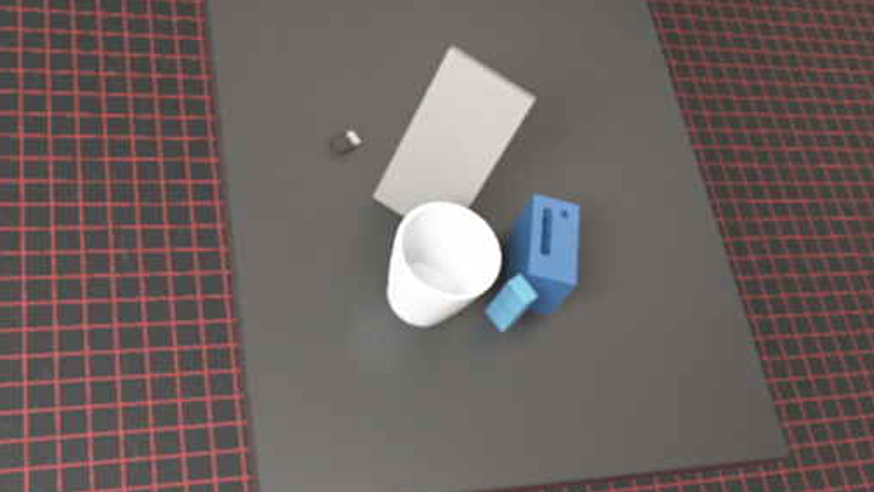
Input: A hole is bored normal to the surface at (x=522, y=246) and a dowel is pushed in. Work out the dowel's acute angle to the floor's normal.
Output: ~90 degrees
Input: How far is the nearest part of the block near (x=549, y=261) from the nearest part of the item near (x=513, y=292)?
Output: ~7 mm
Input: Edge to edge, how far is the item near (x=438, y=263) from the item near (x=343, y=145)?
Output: ~129 mm
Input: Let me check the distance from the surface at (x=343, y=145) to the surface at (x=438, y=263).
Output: ~154 mm
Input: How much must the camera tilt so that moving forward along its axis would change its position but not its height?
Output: ~57 degrees
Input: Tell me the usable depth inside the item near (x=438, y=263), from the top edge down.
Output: ~86 mm
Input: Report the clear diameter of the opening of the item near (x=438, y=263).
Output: ~89 mm
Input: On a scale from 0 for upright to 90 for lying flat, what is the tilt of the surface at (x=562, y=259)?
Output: ~90 degrees
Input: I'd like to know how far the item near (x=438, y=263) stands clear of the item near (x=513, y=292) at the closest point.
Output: ~21 mm
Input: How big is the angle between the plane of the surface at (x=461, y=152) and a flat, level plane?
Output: ~74 degrees
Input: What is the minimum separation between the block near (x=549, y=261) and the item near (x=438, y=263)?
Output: ~41 mm
